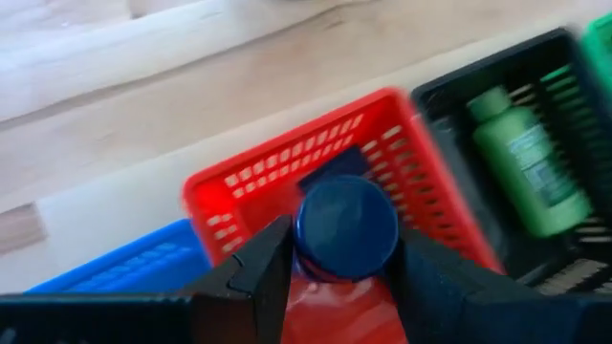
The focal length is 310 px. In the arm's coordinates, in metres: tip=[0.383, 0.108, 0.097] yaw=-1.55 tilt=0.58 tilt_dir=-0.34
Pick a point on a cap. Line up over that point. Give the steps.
Cap: pixel (347, 233)
Going straight down, the gripper lands at: (337, 228)
Offset right in the picture ≈ -0.006 m, after correcting for the viewing angle (in raw pixels, the point is right of the landing spot)
Offset up in the picture ≈ -0.002 m
Picture right, in the arm's axes = (cos(yaw), sin(yaw)) = (cos(-1.55), sin(-1.55)) = (0.021, -1.000)
Picture up, in the arm's axes = (-sin(yaw), cos(yaw)) = (1.000, 0.021)
Move = offset right × picture right + offset up × picture up = -0.006 × (0.021, -1.000) + (-0.002) × (1.000, 0.021) = (-0.002, 0.006) m
Target = tip + move = (0.383, 0.108) + (-0.002, 0.006) = (0.381, 0.114) m
Distance to move = √((-0.002)² + 0.006²) = 0.006 m
Already lined up (within 0.02 m)? 0.006 < 0.02, so yes
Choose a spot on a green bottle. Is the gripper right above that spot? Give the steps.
Green bottle: pixel (547, 197)
Going straight down, the gripper lands at: (337, 228)
Offset right in the picture ≈ 0.157 m
Offset up in the picture ≈ 0.020 m
Picture right, in the arm's axes = (cos(yaw), sin(yaw)) = (cos(-1.55), sin(-1.55)) = (0.021, -1.000)
Picture up, in the arm's axes = (-sin(yaw), cos(yaw)) = (1.000, 0.021)
Move = offset right × picture right + offset up × picture up = 0.157 × (0.021, -1.000) + 0.020 × (1.000, 0.021) = (0.023, -0.157) m
Target = tip + move = (0.383, 0.108) + (0.023, -0.157) = (0.406, -0.049) m
Distance to move = √(0.023² + (-0.157)²) = 0.159 m
Lined up (within 0.02 m)? 0.159 ≥ 0.02, so no
